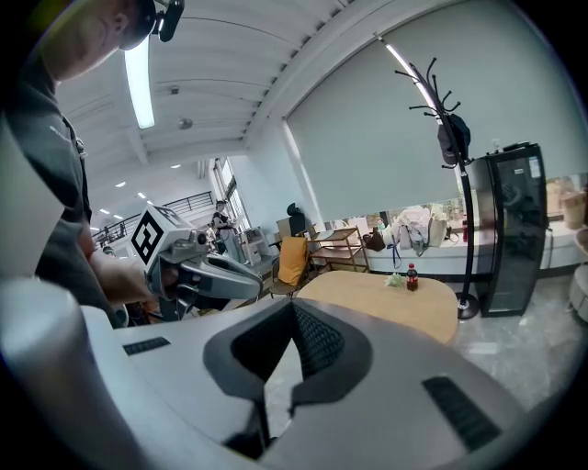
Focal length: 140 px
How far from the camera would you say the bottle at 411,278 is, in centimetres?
58.8 cm
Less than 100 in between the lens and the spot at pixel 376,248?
Yes
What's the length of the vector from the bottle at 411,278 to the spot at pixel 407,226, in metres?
0.726 m
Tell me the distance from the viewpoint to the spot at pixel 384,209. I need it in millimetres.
1382 mm
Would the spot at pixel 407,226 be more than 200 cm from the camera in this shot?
No
